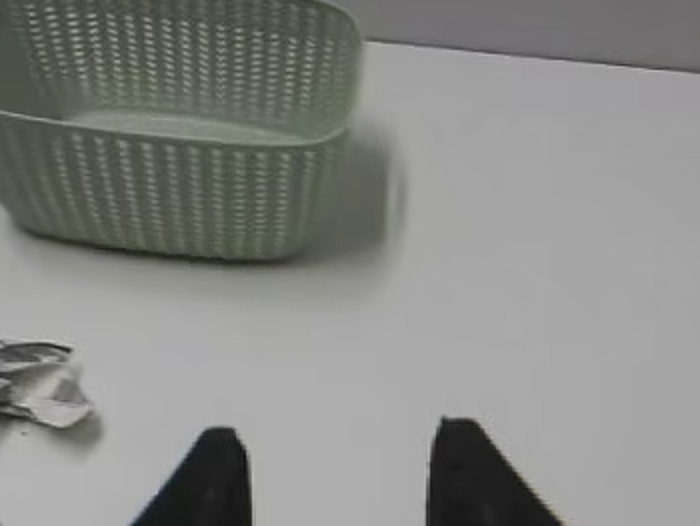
Q1. Tell me the distance from the viewpoint to the surface at x=461, y=481. Tell me briefly.
A1. 4.0 inches, roughly.

Q2. How far is the surface at x=327, y=419 from the surface at x=347, y=285? Tell me briefly.
A2. About 3.5 inches, straight-line.

Q3. I need to know which of the surface at x=347, y=285 and the surface at x=91, y=503 is farther from the camera. Answer in a sentence.
A3. The surface at x=347, y=285, it's more distant.

Q4. Camera distance of the surface at x=287, y=381? Answer in a sentence.
A4. The surface at x=287, y=381 sits about 18.6 inches away.

Q5. distance camera the surface at x=681, y=451
Tell me briefly.
A5. Roughly 17.9 inches.

Q6. Need the closer of the surface at x=327, y=419 and the surface at x=441, y=79 to the camera. Tell me briefly.
A6. the surface at x=327, y=419

